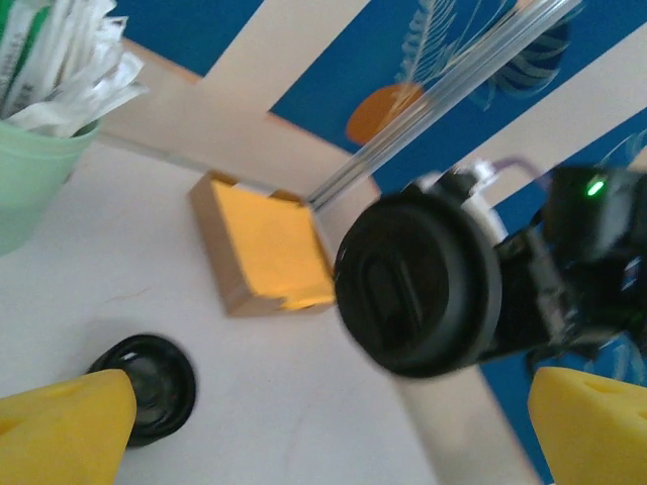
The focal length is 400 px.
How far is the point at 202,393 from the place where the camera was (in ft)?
1.381

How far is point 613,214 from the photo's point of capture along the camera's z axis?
0.811ft

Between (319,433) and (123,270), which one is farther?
(319,433)

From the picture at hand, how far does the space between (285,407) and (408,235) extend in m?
0.390

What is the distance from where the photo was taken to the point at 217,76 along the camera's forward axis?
555 millimetres

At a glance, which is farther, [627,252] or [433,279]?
[627,252]

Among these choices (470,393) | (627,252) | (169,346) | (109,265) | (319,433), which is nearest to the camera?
(627,252)

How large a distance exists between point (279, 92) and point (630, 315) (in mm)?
535

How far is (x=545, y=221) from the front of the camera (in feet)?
0.910

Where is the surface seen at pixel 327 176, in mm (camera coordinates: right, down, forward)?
(6, -144, 875)

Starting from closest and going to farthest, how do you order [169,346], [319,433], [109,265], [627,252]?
[627,252], [169,346], [109,265], [319,433]

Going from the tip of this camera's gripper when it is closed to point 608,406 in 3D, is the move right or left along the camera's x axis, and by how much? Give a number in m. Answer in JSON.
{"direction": "right", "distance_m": 0.049}

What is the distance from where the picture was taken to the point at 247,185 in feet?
2.586

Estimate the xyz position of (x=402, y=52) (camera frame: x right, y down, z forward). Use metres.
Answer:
(0.129, -0.312, 0.650)

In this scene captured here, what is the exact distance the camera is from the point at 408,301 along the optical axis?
172 mm

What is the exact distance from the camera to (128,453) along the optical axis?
1.109 ft

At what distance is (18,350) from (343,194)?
668 mm

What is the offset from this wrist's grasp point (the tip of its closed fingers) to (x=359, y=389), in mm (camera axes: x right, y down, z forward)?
(54, 196, 528)

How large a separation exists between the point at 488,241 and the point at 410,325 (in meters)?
0.048

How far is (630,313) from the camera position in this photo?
0.257m

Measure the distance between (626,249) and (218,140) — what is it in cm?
57.5

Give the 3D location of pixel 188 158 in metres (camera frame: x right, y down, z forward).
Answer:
(-0.227, -0.140, 0.664)

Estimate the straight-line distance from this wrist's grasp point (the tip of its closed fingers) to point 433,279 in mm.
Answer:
83

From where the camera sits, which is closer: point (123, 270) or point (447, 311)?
point (447, 311)

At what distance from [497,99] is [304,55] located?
0.368 m

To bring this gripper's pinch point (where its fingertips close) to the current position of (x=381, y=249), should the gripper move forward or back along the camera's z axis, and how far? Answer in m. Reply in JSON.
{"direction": "forward", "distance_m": 0.090}

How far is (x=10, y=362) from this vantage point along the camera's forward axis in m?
0.314
